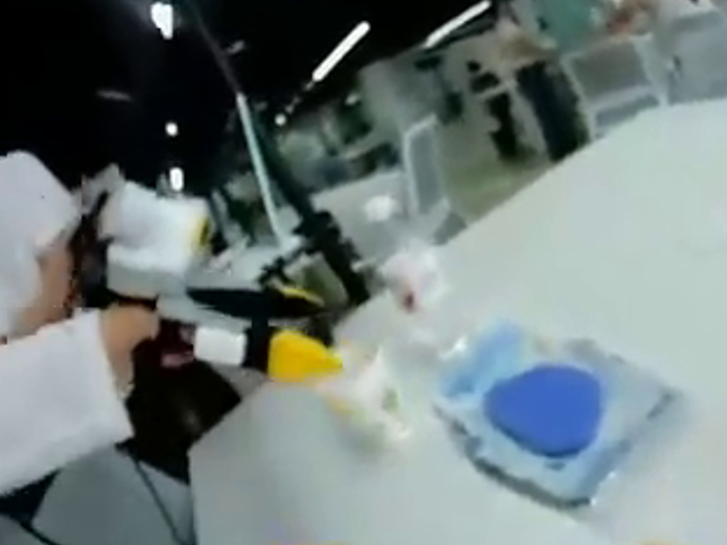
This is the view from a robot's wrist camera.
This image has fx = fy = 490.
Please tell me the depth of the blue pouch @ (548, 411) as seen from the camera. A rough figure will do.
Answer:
13 inches
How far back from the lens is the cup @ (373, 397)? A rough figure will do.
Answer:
16 inches
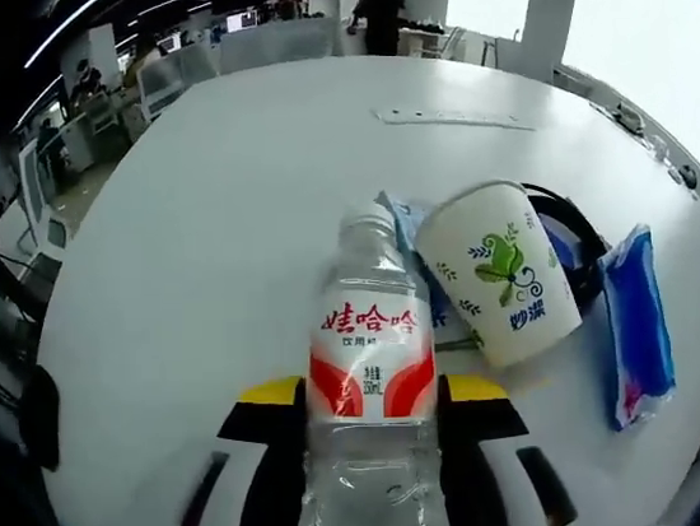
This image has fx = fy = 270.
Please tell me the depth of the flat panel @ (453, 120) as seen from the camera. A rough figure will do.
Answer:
13 inches
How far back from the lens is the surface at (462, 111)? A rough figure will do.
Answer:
14 inches
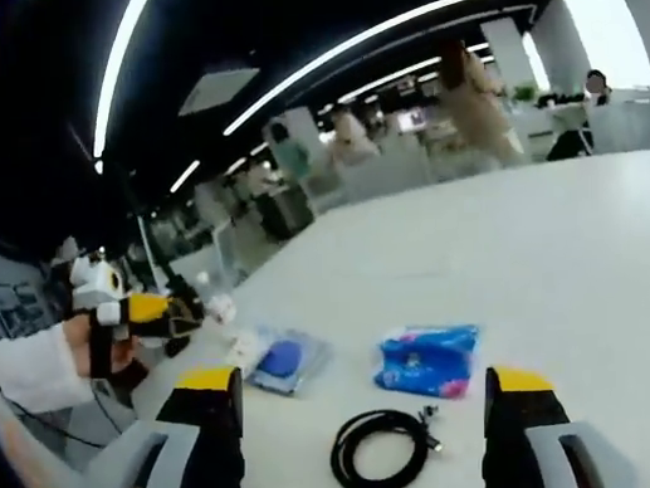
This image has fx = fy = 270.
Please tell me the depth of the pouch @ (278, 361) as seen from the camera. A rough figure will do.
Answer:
17 inches
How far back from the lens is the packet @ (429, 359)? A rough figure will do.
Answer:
11 inches
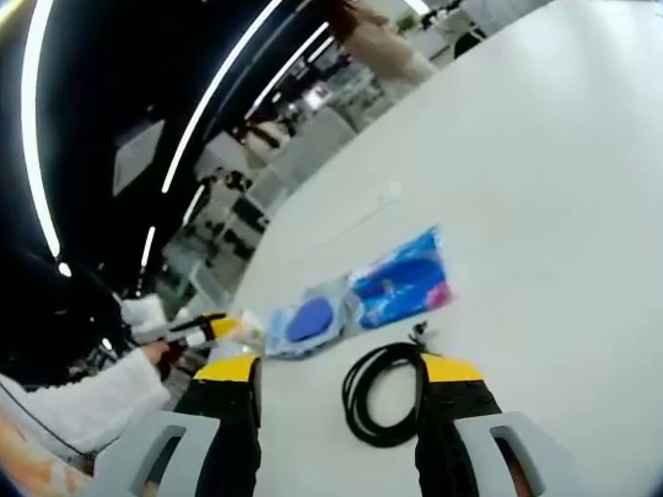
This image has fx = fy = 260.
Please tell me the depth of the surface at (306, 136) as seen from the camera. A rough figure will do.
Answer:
45 inches
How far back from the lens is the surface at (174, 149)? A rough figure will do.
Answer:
152 inches
